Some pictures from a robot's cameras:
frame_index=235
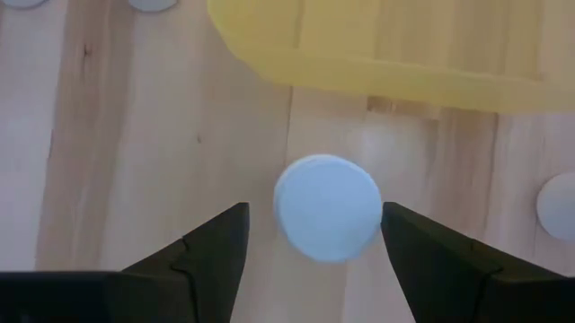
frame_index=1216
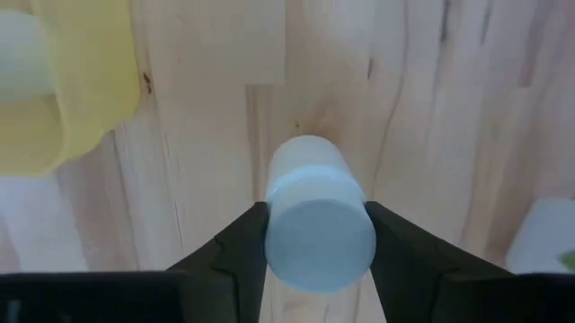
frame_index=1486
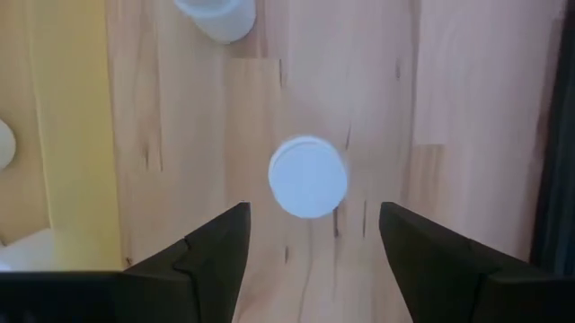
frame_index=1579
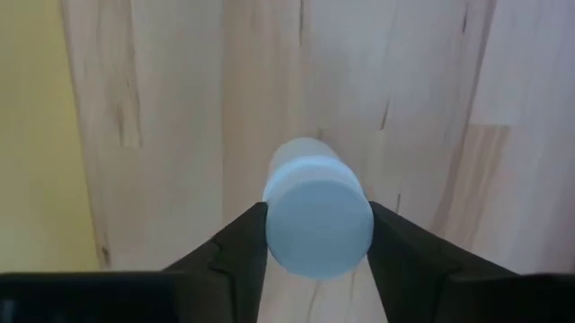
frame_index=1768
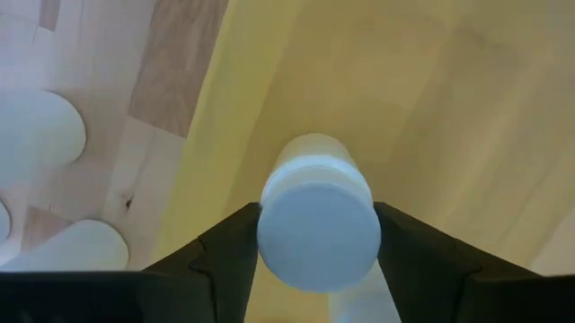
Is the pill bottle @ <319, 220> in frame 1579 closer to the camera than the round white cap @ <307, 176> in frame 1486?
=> Yep.
